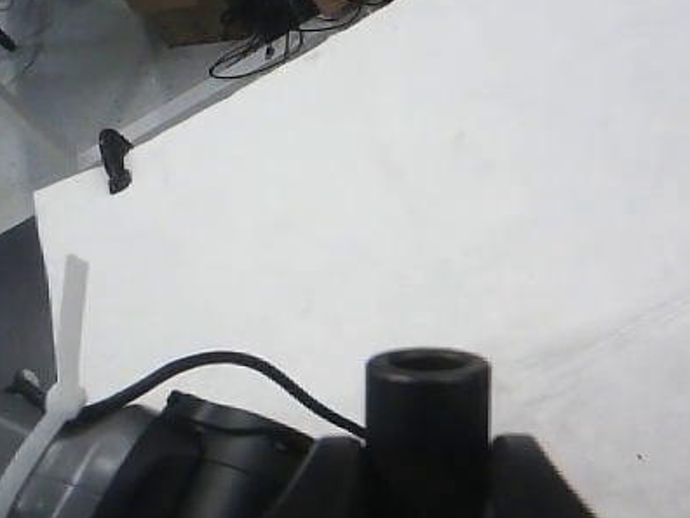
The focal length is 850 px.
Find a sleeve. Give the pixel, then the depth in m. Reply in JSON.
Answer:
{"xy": [427, 403], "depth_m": 0.108}

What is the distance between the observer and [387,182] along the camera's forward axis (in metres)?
0.647

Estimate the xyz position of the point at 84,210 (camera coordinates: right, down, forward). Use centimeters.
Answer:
(-22.8, -4.3, 78.4)

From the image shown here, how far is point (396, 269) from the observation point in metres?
0.596

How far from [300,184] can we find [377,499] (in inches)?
22.91

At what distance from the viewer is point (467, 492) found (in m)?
0.111

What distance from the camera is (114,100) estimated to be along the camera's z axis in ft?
7.414

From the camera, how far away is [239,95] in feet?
2.579

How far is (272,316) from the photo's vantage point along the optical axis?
621mm

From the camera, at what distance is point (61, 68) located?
8.034ft

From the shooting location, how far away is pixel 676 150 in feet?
1.808

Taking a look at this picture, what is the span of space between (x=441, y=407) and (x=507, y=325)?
17.11 inches

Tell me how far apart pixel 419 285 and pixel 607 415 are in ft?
0.531

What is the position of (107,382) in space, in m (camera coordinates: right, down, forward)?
(-0.174, 0.091, 0.653)

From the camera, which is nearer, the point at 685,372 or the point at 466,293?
the point at 685,372

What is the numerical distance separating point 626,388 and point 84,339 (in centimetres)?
42.0

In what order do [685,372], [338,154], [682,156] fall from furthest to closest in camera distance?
[338,154], [682,156], [685,372]

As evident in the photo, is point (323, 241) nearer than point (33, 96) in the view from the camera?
Yes
